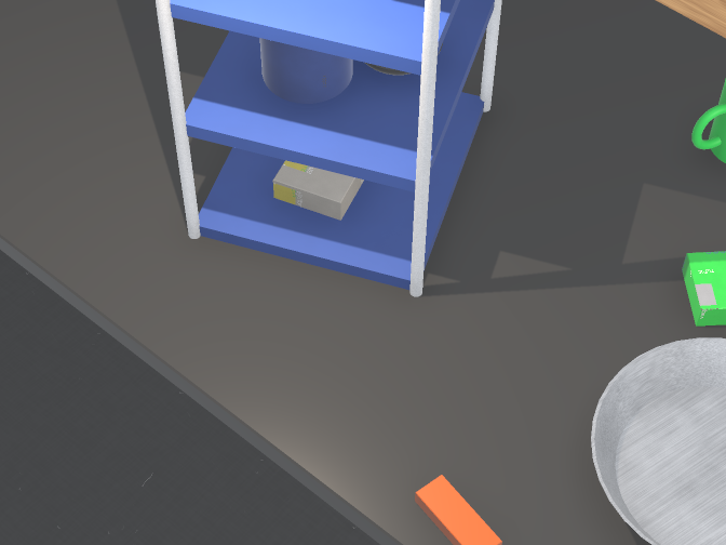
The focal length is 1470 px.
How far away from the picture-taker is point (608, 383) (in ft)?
4.50

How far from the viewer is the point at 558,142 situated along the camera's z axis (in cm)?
155.7

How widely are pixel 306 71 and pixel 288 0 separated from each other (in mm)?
102

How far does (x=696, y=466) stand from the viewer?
131.3 cm

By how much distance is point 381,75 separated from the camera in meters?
1.39

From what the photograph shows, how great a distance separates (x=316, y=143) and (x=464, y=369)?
254mm

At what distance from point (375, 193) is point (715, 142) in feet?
1.19

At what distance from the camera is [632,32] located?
1.66m

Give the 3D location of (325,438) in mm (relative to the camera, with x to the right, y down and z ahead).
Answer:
(-34, 151, 1334)

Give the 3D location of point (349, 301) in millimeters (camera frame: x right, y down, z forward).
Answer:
(-13, 28, 1428)

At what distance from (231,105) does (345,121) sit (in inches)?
4.22

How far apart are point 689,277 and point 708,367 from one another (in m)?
0.11

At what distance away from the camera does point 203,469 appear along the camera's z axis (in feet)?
7.84

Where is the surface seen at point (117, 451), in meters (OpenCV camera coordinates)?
(-0.403, 0.293, 2.409)

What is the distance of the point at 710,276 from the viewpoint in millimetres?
1413

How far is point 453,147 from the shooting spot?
153.0 cm

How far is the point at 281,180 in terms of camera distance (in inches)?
57.63
